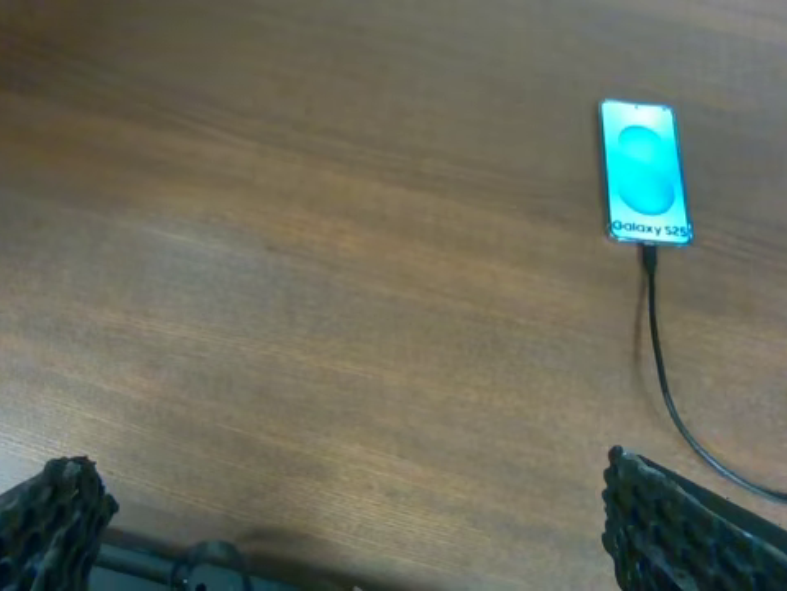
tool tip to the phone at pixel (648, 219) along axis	37 cm.
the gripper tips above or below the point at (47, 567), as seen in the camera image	Above.
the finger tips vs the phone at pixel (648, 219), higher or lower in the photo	Lower.
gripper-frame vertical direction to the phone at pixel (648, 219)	Down.
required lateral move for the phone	Right.
